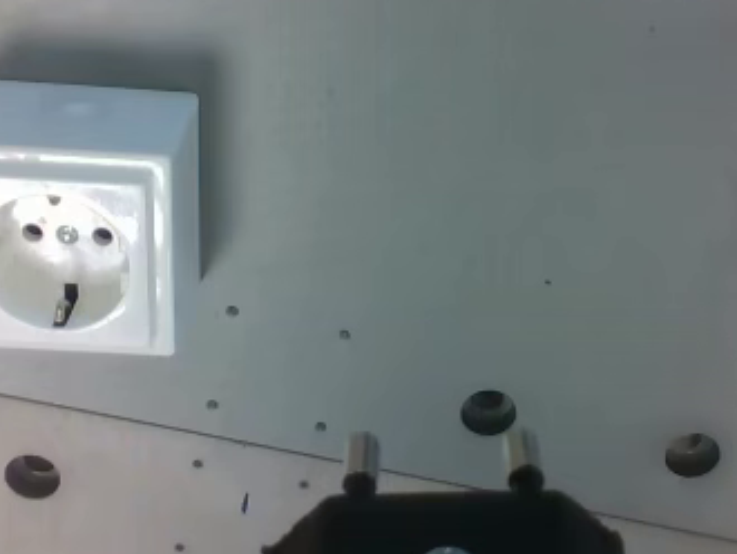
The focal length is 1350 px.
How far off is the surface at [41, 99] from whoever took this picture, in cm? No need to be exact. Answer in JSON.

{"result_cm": 38}

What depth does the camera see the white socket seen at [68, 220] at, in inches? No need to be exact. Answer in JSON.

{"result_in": 15}

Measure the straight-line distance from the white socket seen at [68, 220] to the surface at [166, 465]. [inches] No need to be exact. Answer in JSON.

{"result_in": 4}

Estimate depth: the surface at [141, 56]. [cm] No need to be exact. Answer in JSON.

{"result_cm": 38}

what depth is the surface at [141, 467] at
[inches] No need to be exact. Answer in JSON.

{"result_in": 18}

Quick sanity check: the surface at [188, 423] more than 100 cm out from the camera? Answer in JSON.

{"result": false}

